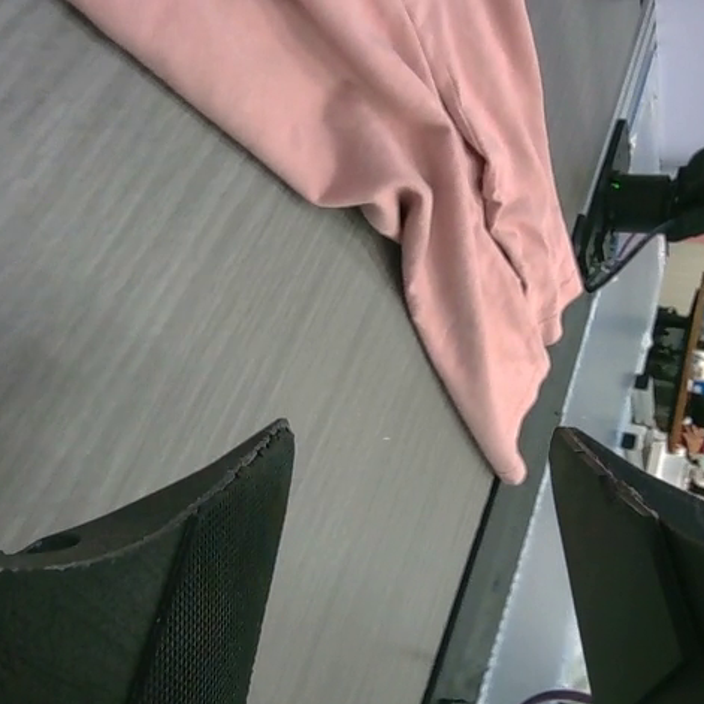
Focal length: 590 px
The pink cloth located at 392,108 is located 14.8 centimetres from the end effector's fingertips.
